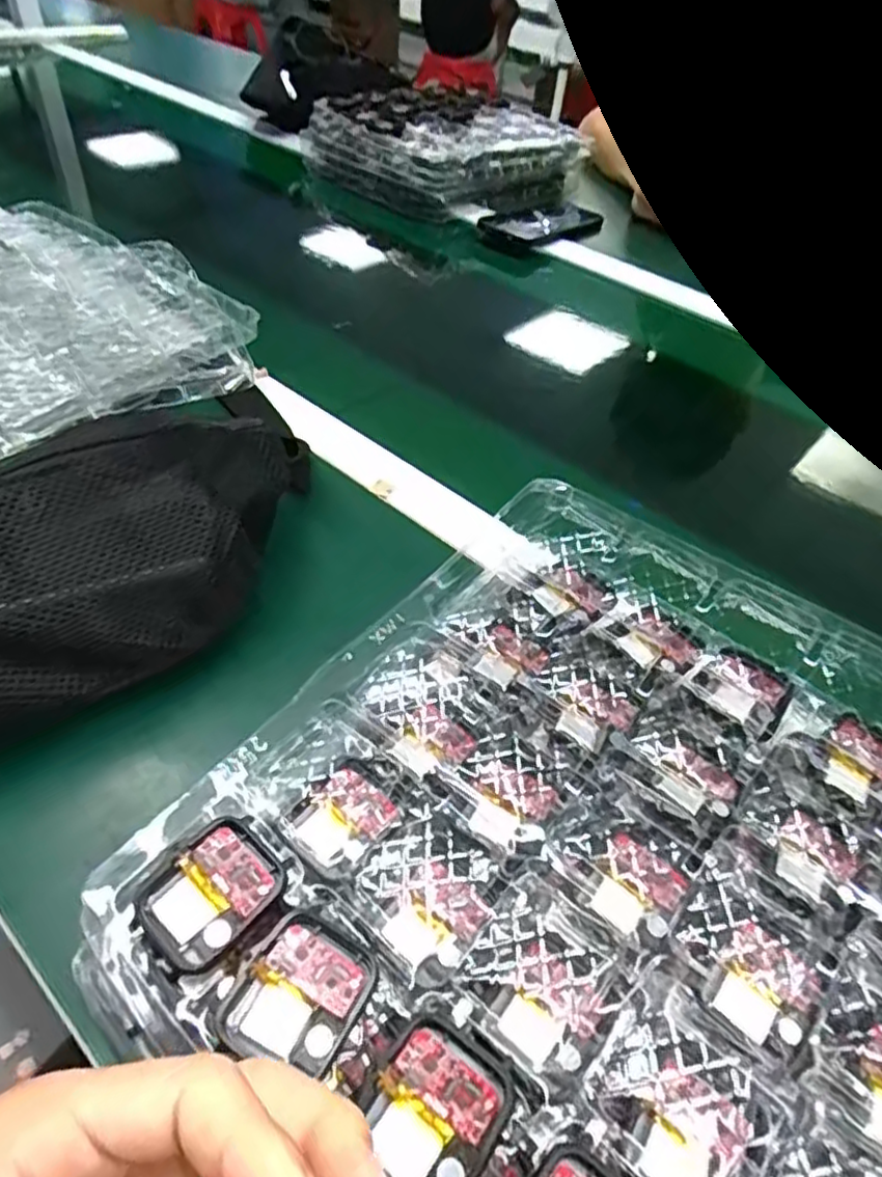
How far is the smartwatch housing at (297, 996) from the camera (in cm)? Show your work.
Edges: (321, 920), (242, 1057)
Actual span: about 4.9 cm
Span in pixels = sqrt((321 - 242)^2 + (1057 - 920)^2) = 158 px
Focal length: about 700 px
Depth = focal length * actual span / span in pixels = 700 * 4.9 / 158 = 21.7 cm
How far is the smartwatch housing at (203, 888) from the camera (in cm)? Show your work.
Edges: (260, 842), (157, 953)
Actual span: about 5.1 cm
Span in pixels = sqrt((260 - 157)^2 + (953 - 842)^2) = 151 px
Depth = focal length * actual span / span in pixels = 700 * 5.1 / 151 = 23.6 cm
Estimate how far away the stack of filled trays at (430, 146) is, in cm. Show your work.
Edges: (305, 133), (586, 157)
Actual span: about 38.3 cm
Span in pixels = sqrt((586 - 305)^2 + (157 - 133)^2) = 282 px
Depth = focal length * actual span / span in pixels = 700 * 38.3 / 282 = 95.1 cm
